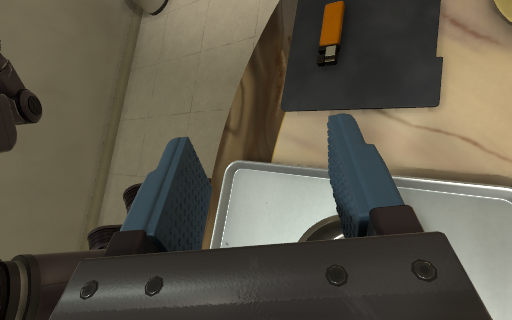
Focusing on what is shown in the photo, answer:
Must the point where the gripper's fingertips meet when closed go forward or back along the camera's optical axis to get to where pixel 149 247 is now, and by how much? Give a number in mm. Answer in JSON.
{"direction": "back", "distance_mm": 45}

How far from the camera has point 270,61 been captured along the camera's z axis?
38.5 centimetres

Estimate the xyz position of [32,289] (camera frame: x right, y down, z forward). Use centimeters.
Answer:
(-42.2, 24.5, 50.4)

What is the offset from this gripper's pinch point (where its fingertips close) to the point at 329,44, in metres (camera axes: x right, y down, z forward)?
(0.087, -0.140, 0.195)

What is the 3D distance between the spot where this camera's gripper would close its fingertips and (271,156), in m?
0.221

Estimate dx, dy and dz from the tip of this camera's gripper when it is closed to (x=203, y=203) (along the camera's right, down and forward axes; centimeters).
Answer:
(-2.9, 2.3, 0.0)

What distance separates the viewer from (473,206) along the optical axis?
0.233m

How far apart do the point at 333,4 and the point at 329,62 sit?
0.255ft

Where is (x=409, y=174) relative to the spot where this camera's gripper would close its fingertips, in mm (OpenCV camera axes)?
(149, 16, 133)

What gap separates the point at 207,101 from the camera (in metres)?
1.533

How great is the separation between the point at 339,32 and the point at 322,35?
2.0cm

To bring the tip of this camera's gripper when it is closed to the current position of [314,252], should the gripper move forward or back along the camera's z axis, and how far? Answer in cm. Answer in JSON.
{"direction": "back", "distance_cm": 6.8}

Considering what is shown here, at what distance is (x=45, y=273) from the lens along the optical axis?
535 millimetres

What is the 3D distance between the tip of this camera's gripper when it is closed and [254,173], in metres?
0.227

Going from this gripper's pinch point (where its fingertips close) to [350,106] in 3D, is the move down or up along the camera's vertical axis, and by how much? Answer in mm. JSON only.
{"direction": "up", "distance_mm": 60}

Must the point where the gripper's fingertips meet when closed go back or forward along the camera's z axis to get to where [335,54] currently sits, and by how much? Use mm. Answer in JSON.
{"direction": "forward", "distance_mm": 186}

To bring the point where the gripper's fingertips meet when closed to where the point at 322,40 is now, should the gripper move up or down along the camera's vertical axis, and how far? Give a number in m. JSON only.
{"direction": "up", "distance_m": 0.146}

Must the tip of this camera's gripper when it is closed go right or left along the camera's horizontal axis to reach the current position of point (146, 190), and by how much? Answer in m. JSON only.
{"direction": "left", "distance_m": 0.045}

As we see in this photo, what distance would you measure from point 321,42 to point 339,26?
2.7 centimetres

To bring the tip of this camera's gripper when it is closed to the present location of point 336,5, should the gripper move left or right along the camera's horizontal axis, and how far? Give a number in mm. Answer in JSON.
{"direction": "right", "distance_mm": 96}
